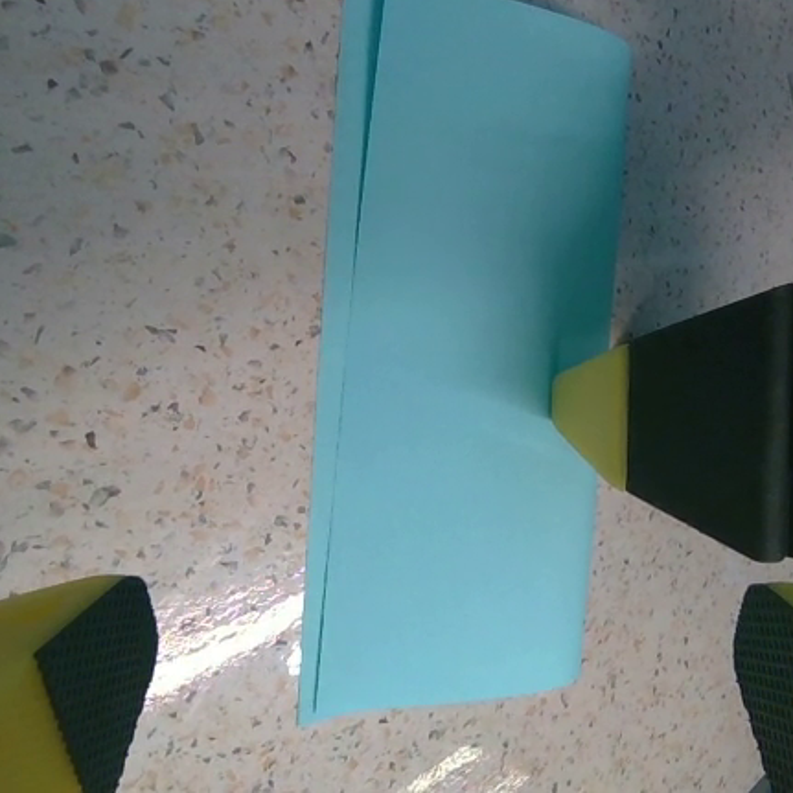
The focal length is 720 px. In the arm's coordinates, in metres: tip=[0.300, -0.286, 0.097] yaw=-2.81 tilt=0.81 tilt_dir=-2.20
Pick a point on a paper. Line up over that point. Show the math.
Paper: pixel (477, 205)
Where the gripper would land: (192, 491)
Offset right in the image ≈ 0.084 m
Offset up in the image ≈ 0.072 m
Image right, in the arm's axes = (cos(yaw), sin(yaw)) = (cos(-2.81), sin(-2.81)) = (-0.946, -0.326)
Image up, in the arm's axes = (-sin(yaw), cos(yaw)) = (0.326, -0.946)
Move = offset right · image right + offset up · image up = 0.084 · (-0.946, -0.326) + 0.072 · (0.326, -0.946) = (-0.056, -0.095) m
New position = tip + move = (0.300, -0.286) + (-0.056, -0.095) = (0.244, -0.381) m
Distance to move = √((-0.056)² + (-0.095)²) = 0.110 m
Lined up before moving (within 0.02 m)? 0.110 ≥ 0.02, so no
